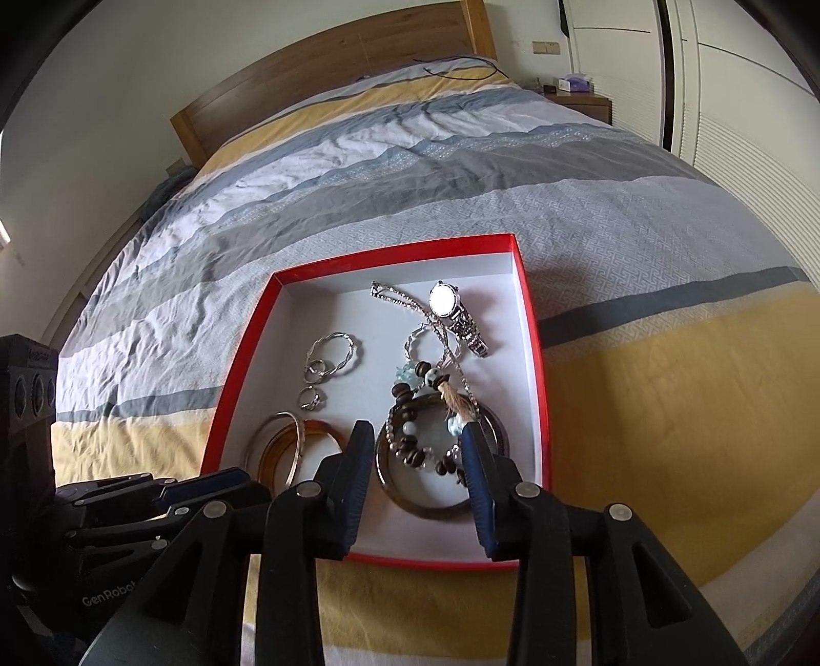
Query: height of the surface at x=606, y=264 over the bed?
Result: It's 0mm up.
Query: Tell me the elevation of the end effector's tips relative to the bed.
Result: The tips are 42mm up.
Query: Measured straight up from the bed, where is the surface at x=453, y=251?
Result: Its height is 24mm.
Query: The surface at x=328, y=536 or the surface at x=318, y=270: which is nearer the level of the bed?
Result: The surface at x=318, y=270 is lower.
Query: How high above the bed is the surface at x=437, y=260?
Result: Its height is 17mm.
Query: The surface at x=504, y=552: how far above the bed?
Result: It's 80mm up.
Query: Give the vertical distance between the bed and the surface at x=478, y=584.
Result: Its height is 0mm.
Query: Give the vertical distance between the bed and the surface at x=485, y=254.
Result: It's 19mm up.
